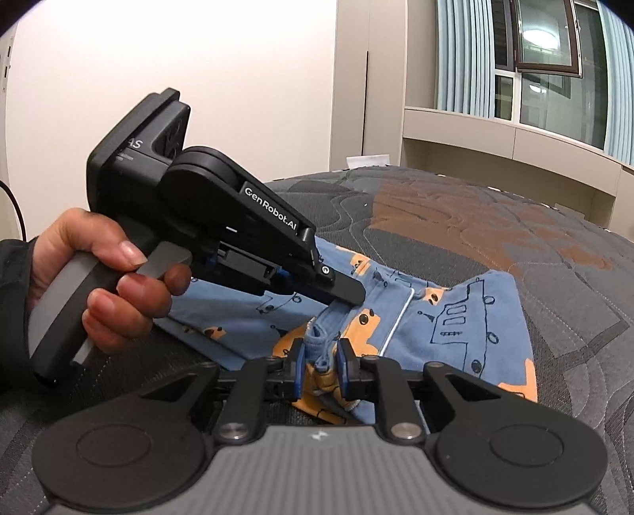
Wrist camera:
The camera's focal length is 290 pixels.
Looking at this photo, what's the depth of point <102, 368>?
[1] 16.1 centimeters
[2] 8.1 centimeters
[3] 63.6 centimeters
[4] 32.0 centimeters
1
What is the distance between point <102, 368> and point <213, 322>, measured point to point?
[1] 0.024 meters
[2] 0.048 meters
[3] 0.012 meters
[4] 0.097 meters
4
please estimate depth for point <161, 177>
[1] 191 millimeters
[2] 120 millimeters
2
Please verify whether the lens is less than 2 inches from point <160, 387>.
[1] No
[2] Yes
1
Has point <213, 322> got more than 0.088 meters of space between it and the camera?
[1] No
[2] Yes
2
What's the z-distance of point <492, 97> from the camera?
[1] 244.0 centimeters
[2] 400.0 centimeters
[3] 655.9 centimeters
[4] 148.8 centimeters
4
